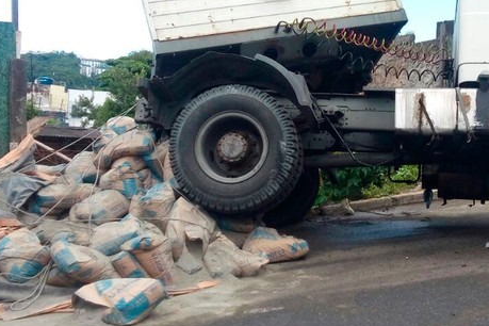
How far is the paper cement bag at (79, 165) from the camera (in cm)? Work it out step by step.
Endpoints: (64, 171), (98, 171)
True span ≈ 31.1 cm
Apparent span = 98 - 64 = 34 px
Focal length ≈ 660 px
Distance from the camera = focal length · true span / apparent span = 660 · 31.1 / 34 = 603.7 cm
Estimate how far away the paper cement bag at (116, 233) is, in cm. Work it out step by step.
Endpoints: (89, 245), (142, 227)
True span ≈ 37.9 cm
Apparent span = √((142 - 89)² + (245 - 227)²) = 56 px
Distance from the camera = focal length · true span / apparent span = 660 · 37.9 / 56 = 446.7 cm
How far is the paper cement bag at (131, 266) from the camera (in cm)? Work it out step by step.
Endpoints: (111, 256), (148, 276)
True span ≈ 26.9 cm
Apparent span = √((148 - 111)² + (276 - 256)²) = 42 px
Distance from the camera = focal length · true span / apparent span = 660 · 26.9 / 42 = 422.7 cm
